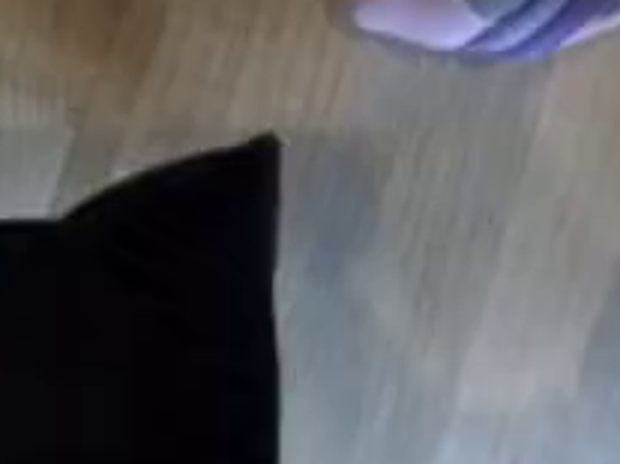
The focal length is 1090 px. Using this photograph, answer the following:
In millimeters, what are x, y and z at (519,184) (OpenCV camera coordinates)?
(45, -11, 238)

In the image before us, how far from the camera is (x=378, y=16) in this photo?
0.696 ft

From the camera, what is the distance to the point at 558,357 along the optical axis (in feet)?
0.786

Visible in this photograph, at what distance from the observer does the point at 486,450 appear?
9.25 inches

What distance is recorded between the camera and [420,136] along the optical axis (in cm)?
23.2

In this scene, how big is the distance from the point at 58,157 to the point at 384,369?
3.12 inches

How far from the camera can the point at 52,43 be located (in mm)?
211

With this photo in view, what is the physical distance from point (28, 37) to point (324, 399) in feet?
0.307

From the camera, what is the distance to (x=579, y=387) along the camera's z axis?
0.241m

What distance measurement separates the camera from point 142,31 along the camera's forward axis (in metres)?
0.216

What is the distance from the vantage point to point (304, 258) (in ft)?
0.736

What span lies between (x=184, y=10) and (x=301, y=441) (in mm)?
90

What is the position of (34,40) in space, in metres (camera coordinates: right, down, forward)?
(-0.054, -0.038, 0.210)

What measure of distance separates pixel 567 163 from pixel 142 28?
97 millimetres

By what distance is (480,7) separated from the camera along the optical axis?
0.195 meters

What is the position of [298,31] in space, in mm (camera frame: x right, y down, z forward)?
(-2, -42, 224)

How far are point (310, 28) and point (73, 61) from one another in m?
0.049
